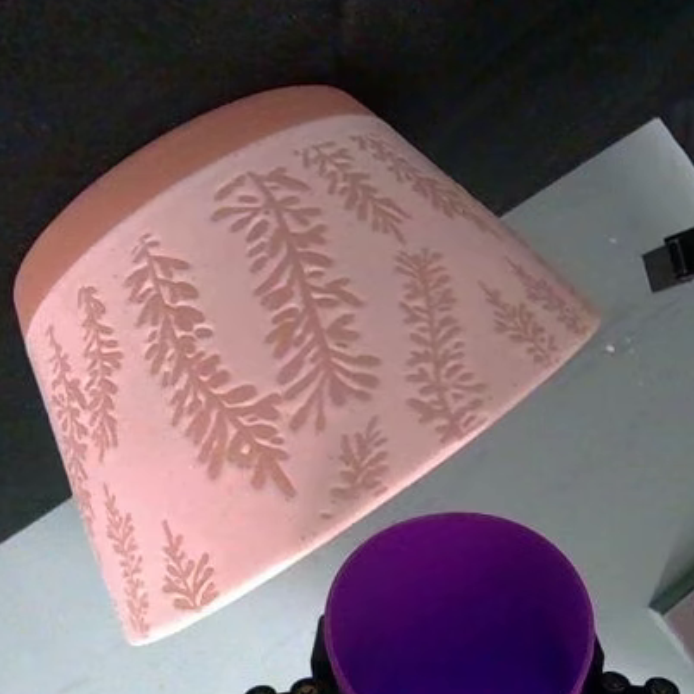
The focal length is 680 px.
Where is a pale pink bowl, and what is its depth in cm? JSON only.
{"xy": [271, 368], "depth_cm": 11.1}
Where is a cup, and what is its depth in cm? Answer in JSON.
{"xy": [458, 646], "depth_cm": 16.6}
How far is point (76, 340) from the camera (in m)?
0.124
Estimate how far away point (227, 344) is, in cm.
11.3
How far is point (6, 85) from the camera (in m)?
0.094
